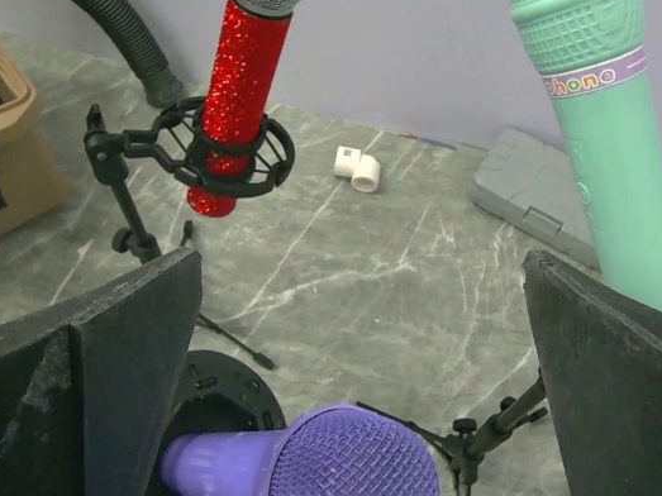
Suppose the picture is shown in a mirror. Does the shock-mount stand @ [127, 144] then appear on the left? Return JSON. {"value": "no"}
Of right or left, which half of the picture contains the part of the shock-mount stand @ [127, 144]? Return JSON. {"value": "left"}
